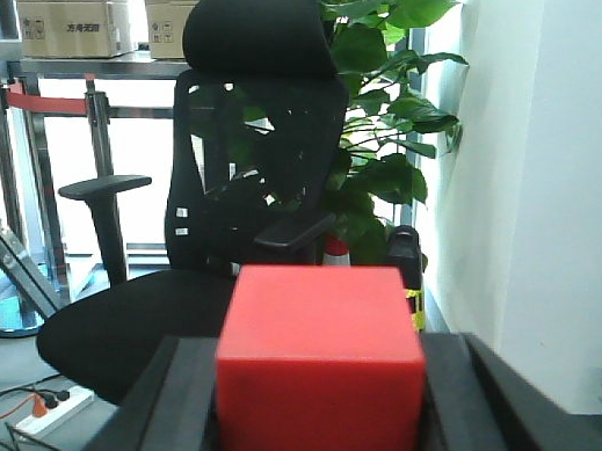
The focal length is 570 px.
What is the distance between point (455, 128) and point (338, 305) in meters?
1.729

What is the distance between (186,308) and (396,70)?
36.32 inches

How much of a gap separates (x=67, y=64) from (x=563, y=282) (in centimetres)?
150.2

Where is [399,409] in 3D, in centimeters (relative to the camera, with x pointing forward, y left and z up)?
(8.4, -1.4, -2.7)

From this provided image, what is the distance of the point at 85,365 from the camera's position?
3.592 ft

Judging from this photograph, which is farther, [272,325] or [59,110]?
[59,110]

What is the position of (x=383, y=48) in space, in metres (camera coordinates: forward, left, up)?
(1.428, -0.206, 0.445)

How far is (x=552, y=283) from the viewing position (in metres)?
1.316

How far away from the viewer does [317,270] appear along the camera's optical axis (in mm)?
107

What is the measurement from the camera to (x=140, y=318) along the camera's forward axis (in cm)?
123.3

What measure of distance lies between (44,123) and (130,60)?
1.120 feet

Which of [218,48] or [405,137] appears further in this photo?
[405,137]

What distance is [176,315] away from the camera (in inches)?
48.56

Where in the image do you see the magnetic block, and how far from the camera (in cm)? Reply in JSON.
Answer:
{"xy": [319, 387], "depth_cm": 8.3}

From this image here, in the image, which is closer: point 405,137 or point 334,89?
point 334,89

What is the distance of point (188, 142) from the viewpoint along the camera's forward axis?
146.9 cm

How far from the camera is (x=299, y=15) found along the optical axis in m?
1.273

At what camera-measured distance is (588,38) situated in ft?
3.805
